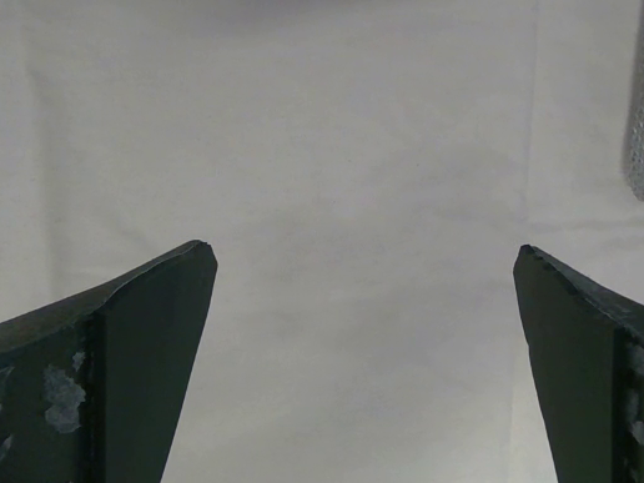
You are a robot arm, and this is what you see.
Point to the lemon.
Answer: I don't see a lemon.
